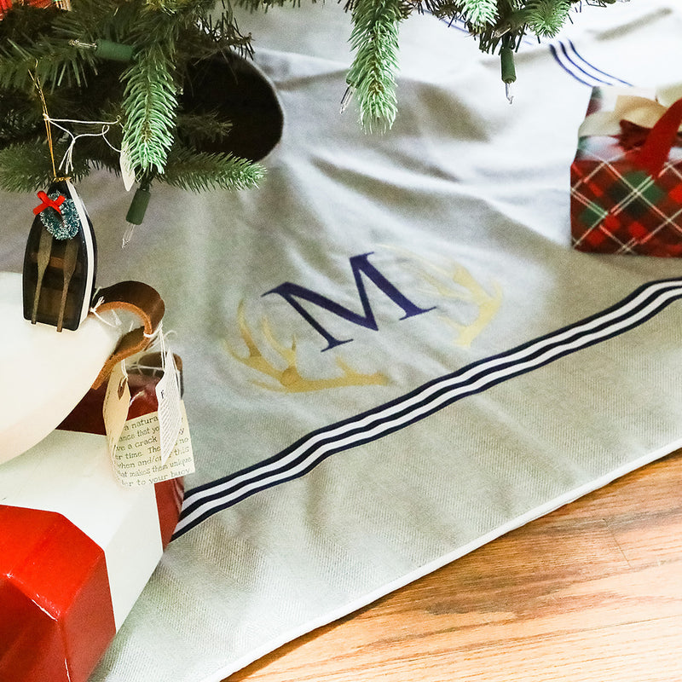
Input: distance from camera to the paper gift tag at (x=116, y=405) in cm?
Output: 67.2 cm
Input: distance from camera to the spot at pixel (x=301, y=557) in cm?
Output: 73.6 cm
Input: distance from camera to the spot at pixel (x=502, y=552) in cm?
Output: 74.8 cm
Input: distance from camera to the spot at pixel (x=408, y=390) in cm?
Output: 84.9 cm
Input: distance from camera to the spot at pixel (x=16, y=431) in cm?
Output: 63.4 cm
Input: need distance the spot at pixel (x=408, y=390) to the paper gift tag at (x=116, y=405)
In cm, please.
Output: 25.3 cm
